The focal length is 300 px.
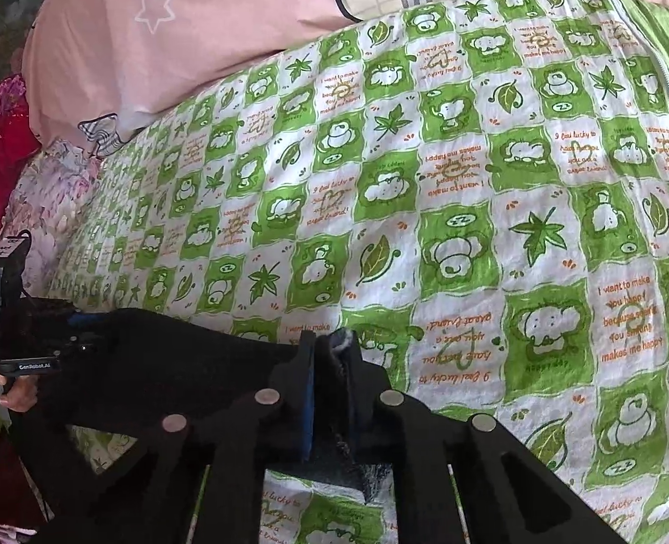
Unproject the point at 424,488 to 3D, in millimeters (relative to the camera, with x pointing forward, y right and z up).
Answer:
(48, 19, -45)

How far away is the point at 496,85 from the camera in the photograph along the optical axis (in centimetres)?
14.6

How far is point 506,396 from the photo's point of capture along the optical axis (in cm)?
9.8

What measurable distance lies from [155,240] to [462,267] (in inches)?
10.87

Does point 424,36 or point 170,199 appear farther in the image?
point 170,199

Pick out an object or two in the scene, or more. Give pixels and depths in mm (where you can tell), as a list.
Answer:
- red garment (1, 134)
- pink duvet (211, 2)
- pants (172, 359): 179 mm

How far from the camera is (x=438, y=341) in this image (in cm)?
12.4

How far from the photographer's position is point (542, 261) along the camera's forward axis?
4.38 inches

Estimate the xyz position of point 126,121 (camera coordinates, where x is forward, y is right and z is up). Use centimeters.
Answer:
(33.2, -31.4, 22.5)

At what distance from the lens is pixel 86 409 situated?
18.2 cm

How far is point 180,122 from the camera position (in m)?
0.292

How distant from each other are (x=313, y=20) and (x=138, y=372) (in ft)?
1.127

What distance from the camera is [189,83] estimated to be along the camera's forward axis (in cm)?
27.6

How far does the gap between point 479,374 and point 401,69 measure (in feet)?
0.666

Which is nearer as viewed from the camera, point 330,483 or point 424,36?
point 330,483

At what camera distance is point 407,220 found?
0.509ft

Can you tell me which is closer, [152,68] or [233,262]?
[233,262]

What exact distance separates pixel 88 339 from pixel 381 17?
1.303 feet
